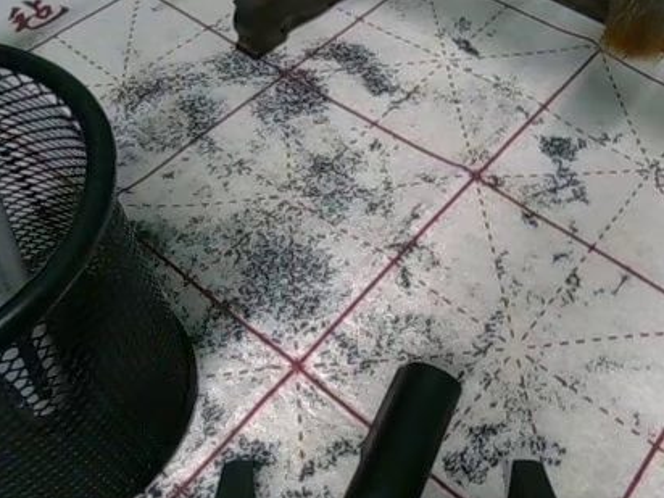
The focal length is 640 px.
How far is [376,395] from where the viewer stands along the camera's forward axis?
0.19m

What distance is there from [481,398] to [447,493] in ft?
0.10

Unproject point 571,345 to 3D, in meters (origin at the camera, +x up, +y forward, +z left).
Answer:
(-0.031, 0.198, -0.076)

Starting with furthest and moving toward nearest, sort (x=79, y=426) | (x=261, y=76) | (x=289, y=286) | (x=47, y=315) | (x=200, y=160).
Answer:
(x=261, y=76)
(x=200, y=160)
(x=289, y=286)
(x=79, y=426)
(x=47, y=315)

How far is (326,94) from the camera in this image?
268 mm

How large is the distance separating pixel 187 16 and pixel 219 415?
19.5cm

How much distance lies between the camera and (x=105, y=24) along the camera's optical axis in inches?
11.75

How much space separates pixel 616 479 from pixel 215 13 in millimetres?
255

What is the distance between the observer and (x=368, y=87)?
0.27m

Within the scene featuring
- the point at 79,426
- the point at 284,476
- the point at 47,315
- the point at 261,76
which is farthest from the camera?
the point at 261,76

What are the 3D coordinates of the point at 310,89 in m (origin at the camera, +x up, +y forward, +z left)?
(0.067, 0.270, 0.009)

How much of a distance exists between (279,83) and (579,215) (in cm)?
13.4

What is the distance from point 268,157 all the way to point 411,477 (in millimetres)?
135

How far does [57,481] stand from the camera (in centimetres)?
14.7

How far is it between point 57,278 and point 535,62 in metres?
0.23

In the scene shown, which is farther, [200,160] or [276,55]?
[276,55]

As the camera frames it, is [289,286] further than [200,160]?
No

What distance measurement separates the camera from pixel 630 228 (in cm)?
22.3

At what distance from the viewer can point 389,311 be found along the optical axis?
0.21m

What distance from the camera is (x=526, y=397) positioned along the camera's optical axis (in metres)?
0.19

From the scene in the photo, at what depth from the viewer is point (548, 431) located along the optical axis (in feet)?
0.60

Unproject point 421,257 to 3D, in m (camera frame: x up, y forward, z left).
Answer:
(-0.003, 0.218, -0.031)

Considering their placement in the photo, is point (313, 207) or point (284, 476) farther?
point (313, 207)
